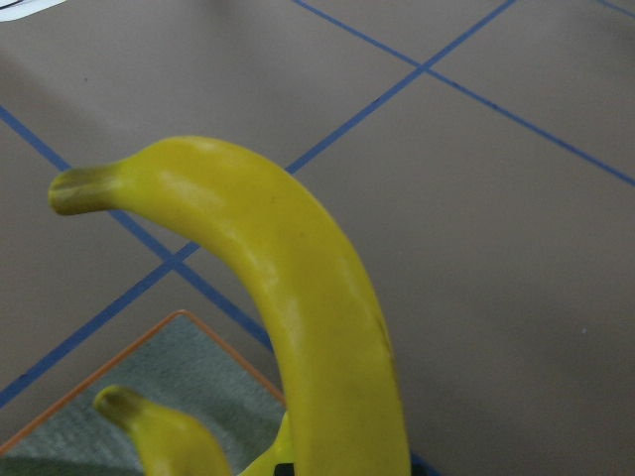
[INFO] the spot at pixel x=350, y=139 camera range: 49.3 centimeters.
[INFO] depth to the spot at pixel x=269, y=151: 47.1 centimeters.
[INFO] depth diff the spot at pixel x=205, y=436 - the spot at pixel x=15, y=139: -20.7 centimeters.
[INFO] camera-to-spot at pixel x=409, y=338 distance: 36.9 centimeters.
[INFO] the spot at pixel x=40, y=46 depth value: 52.7 centimeters.
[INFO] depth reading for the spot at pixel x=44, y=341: 33.9 centimeters.
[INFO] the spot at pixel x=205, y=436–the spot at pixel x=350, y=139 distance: 34.3 centimeters.
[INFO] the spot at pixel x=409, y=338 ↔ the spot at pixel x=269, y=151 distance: 23.3 centimeters.
